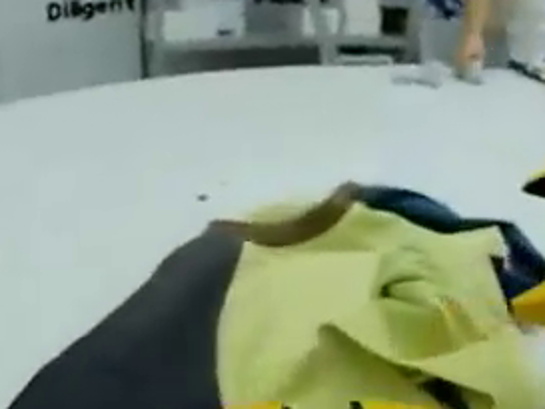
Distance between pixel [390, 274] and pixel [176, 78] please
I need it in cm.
roughly 78.0 centimetres
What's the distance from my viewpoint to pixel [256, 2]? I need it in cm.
248.1 centimetres, roughly.
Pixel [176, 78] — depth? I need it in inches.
Roughly 34.2 inches.
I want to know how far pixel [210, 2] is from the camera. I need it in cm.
202.0 centimetres.
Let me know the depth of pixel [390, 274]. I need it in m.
The camera is 0.200 metres from pixel [390, 274].
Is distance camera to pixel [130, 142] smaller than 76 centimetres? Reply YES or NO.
YES.
